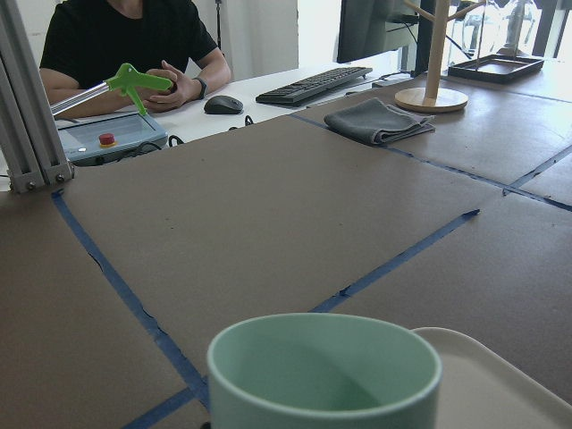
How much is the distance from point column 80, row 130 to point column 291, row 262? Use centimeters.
~77.0 cm
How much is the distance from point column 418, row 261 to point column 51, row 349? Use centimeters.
~29.1 cm
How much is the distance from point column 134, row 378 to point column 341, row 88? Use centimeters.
~112.3 cm
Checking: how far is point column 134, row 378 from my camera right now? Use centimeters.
~26.5 cm
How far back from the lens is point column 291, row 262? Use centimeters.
~36.4 cm
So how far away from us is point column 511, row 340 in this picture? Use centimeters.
~27.9 cm
